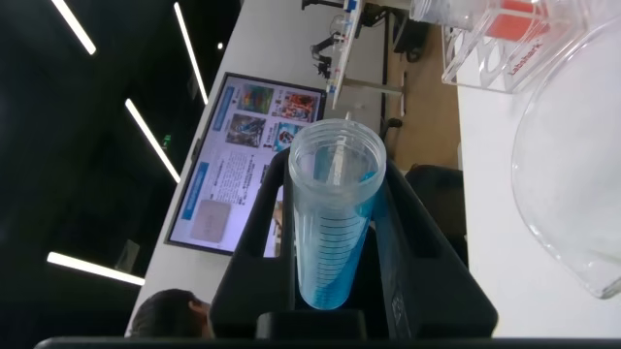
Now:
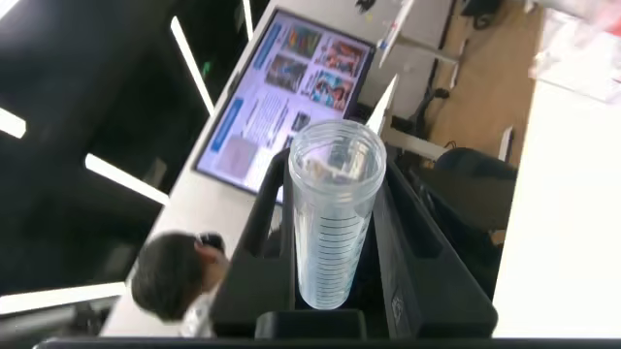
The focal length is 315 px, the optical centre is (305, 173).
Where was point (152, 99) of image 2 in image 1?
[115, 179]
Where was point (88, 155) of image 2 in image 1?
[51, 253]
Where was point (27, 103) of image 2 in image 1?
out of view
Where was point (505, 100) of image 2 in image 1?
[450, 118]
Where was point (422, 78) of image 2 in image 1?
[375, 112]
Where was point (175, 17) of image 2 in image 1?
[128, 99]
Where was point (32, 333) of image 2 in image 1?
out of view
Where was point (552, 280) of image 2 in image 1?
[510, 256]
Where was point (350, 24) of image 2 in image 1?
[299, 77]
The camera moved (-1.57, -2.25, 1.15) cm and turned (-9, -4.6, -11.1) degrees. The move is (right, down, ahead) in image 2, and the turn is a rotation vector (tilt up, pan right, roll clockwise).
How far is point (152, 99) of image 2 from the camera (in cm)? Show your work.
In image 1: (115, 179)
Lens distortion: small
With the camera's turn undone = (115, 179) rotated by (9, 4.6, 11.1) degrees = (152, 97)
Shift in y = 97 - 99 = -2 px, too small to triangulate
Depth ~ 427.1 cm
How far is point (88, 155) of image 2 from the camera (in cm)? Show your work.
In image 1: (51, 253)
Lens distortion: small
With the camera's turn undone = (51, 253) rotated by (9, 4.6, 11.1) degrees = (88, 155)
Shift in x = 88 - 88 = 0 px, too small to triangulate
Depth ~ 380.5 cm
